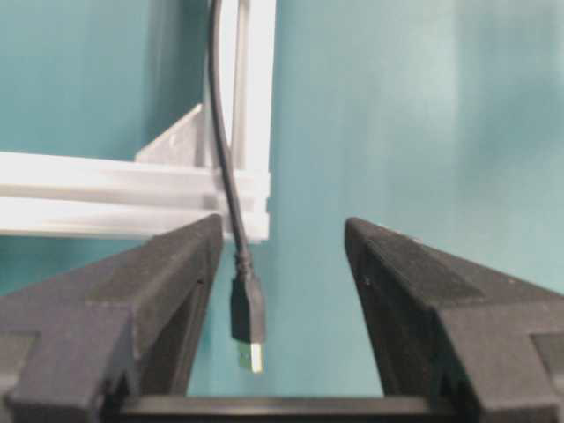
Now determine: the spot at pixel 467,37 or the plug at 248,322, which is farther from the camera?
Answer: spot at pixel 467,37
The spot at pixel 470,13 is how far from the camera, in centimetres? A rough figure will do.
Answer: 32
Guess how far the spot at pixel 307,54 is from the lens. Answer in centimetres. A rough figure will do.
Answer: 30
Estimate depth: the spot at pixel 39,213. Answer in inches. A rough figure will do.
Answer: 9
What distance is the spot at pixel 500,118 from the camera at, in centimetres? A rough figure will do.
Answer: 31
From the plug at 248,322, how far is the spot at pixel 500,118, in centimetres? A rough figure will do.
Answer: 19
